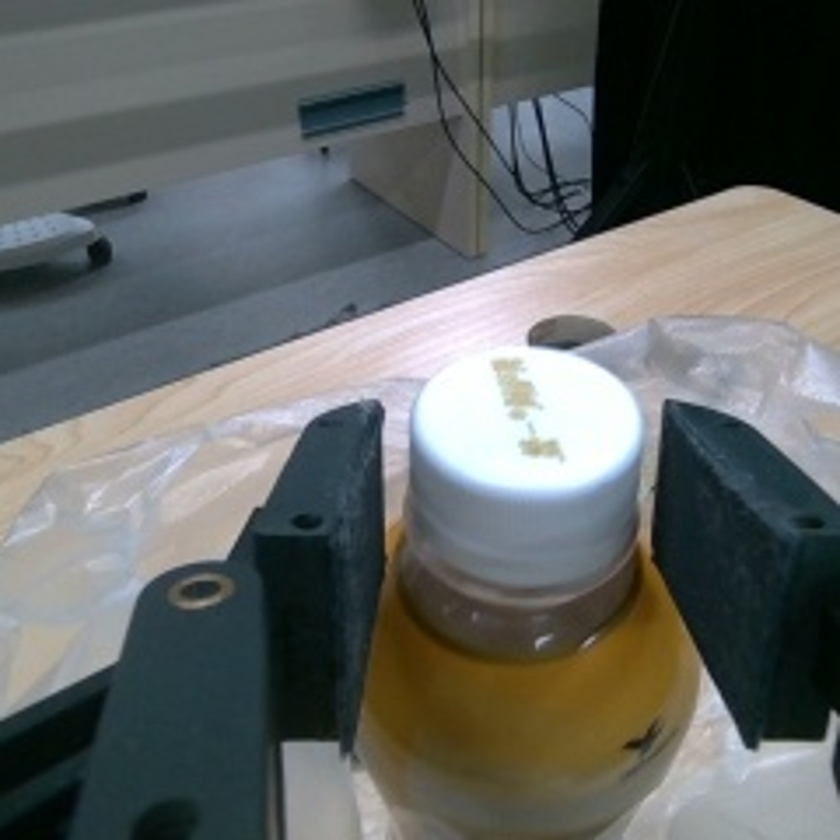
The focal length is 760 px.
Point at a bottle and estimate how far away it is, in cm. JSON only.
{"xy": [530, 691], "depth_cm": 8.5}
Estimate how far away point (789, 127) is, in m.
1.38
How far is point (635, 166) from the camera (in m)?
1.39
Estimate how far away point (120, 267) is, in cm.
171.3
